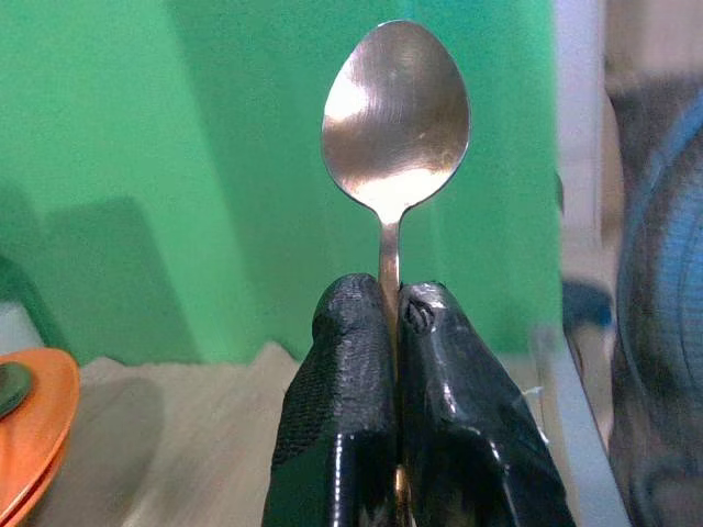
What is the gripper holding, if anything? The gripper is holding a metal spoon by its handle.
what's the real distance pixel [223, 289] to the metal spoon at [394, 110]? I'd say 0.303 m.
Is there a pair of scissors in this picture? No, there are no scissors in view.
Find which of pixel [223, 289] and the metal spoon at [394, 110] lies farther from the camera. Pixel [223, 289], I'd say.
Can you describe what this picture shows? Two black gripper fingers hold a shiny metal utensil upright in front of a green panel, with a round orange object at the left edge and a blurry blue, round, fan-like object on the right.
